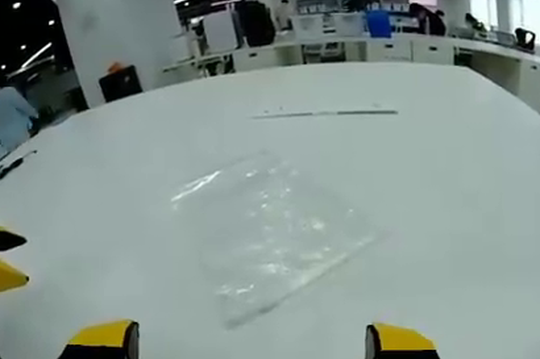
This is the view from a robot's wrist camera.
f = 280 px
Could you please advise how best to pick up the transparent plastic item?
Pinch an edge gently and lift slowly.

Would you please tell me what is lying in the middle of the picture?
It is a clear, flat plastic bag.

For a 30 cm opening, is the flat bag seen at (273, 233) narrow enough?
Yep

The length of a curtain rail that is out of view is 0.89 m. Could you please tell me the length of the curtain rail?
0.89 m

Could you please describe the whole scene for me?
The view looks across a broad white surface in an indoor workspace, with some clear, shiny material and a thin strip lying on it. Yellow and black gripper parts show at the edges of the picture. In the background there are white counters with assorted items on them.

